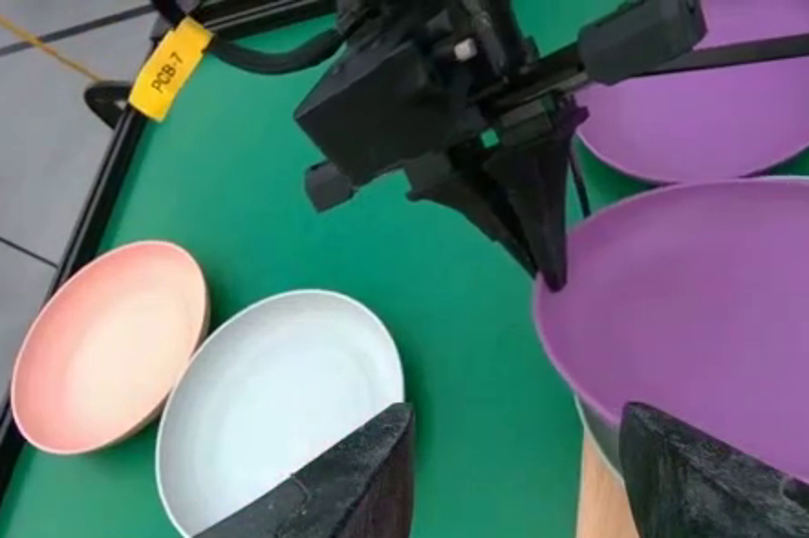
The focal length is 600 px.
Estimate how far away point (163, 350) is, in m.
0.499
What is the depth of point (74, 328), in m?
0.533
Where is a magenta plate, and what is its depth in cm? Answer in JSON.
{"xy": [700, 125], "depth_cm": 43.1}
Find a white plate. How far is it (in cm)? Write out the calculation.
Location: (293, 374)
Opposite edges: (157, 468), (376, 318)
Apparent size = sqrt((376 - 157)**2 + (468 - 318)**2) = 265 px
Physical size ~ 19.2 cm
Depth = focal length * physical size / apparent size = 600 * 19.2 / 265 = 43.5 cm
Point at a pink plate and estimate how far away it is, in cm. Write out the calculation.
Location: (119, 328)
Opposite edges: (44, 449), (173, 245)
Apparent size = sqrt((173 - 44)**2 + (449 - 245)**2) = 241 px
Physical size ~ 19.6 cm
Depth = focal length * physical size / apparent size = 600 * 19.6 / 241 = 48.8 cm
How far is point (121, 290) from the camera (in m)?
0.537
